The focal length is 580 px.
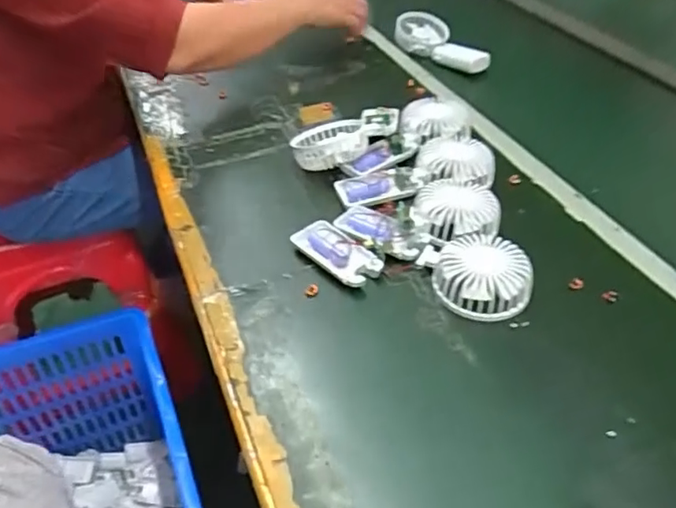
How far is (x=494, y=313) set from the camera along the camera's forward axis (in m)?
0.516

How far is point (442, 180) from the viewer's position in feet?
2.041

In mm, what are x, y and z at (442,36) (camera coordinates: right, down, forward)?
(168, -350, 935)

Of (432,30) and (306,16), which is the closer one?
(306,16)

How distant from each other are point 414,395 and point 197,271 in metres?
0.250

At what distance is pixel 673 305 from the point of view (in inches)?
20.56

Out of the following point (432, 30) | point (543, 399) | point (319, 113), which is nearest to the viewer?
point (543, 399)

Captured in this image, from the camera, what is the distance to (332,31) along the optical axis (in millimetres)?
884

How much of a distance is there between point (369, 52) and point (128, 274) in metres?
0.562

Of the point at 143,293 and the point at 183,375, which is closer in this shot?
the point at 143,293

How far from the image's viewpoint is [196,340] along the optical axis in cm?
119.5

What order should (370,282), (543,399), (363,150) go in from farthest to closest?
(363,150)
(370,282)
(543,399)

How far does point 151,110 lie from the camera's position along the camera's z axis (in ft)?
2.679

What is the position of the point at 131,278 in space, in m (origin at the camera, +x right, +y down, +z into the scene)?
(-0.364, 0.044, 1.026)

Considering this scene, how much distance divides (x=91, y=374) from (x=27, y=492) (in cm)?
74.7

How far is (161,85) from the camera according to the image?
834 mm

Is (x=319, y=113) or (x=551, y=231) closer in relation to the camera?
(x=551, y=231)

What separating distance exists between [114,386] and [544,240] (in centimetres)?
75.8

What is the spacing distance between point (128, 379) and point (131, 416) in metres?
0.105

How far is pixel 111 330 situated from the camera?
0.924m

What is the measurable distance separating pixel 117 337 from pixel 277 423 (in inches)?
22.42

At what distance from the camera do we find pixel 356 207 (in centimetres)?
61.8

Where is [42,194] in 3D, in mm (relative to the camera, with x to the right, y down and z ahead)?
(-435, -88, 855)
